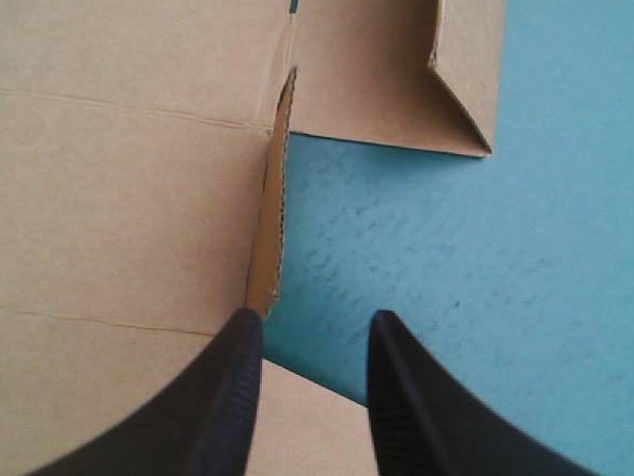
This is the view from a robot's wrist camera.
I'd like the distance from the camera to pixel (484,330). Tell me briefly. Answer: In this image, the depth of pixel (484,330) is roughly 25.1 cm.
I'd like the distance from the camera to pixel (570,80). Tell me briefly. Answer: In this image, the depth of pixel (570,80) is roughly 26.6 cm.
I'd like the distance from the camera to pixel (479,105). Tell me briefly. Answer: In this image, the depth of pixel (479,105) is roughly 22.3 cm.
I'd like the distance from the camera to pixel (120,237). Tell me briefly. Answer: In this image, the depth of pixel (120,237) is roughly 24.4 cm.
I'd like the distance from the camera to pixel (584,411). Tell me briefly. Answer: In this image, the depth of pixel (584,411) is roughly 24.9 cm.
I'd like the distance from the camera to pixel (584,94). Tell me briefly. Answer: In this image, the depth of pixel (584,94) is roughly 26.5 cm.
